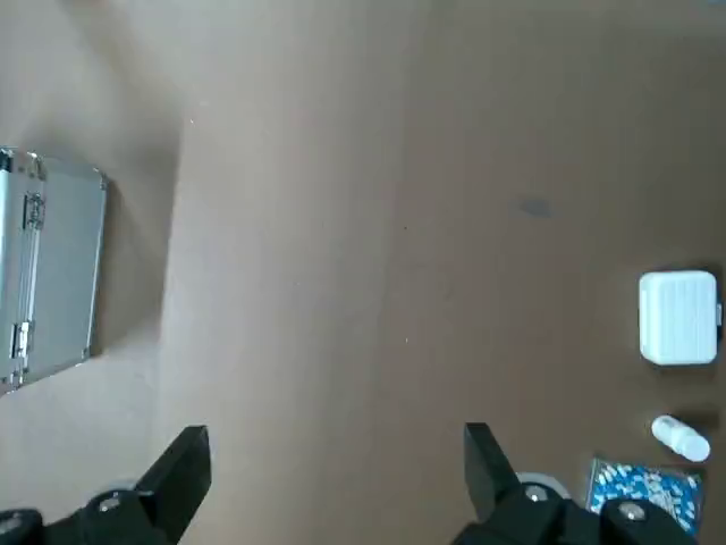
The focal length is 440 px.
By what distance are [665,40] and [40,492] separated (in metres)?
0.984

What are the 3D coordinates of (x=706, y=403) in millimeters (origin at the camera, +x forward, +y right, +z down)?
(543, 425, 161)

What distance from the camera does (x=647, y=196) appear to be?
53.2 centimetres

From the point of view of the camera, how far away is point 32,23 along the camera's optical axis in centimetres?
55.4

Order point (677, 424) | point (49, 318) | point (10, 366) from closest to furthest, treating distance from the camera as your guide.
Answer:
point (10, 366)
point (49, 318)
point (677, 424)

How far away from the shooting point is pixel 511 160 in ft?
1.760

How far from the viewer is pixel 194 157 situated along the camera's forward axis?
55.4cm

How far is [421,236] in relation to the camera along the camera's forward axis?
54.6 cm

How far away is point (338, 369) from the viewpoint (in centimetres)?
56.1

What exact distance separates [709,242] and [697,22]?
26.1cm

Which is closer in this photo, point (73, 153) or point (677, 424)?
point (677, 424)

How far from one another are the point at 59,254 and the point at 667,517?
22.55 inches

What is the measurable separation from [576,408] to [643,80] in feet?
1.343

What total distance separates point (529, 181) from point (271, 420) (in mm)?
444

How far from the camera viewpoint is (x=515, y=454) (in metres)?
0.557

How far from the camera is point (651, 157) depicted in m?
0.529

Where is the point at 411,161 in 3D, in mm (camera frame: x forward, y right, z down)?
(542, 58, -139)

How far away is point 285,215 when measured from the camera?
1.812 ft

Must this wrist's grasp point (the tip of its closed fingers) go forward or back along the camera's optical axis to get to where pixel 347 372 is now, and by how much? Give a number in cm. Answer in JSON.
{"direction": "forward", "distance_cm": 40.5}

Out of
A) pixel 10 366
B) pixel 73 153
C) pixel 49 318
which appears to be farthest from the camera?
pixel 73 153

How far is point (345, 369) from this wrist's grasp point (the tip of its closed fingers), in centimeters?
41.1

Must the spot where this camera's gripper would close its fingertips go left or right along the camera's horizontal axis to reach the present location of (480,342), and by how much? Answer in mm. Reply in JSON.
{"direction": "right", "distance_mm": 154}

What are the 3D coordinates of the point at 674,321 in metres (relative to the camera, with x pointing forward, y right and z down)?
(0.504, 0.358, 0.055)

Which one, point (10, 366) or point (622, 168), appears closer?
point (10, 366)

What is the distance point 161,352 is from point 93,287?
119mm

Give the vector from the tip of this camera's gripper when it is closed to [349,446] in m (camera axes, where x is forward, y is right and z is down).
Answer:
(0.410, -0.010, 0.168)
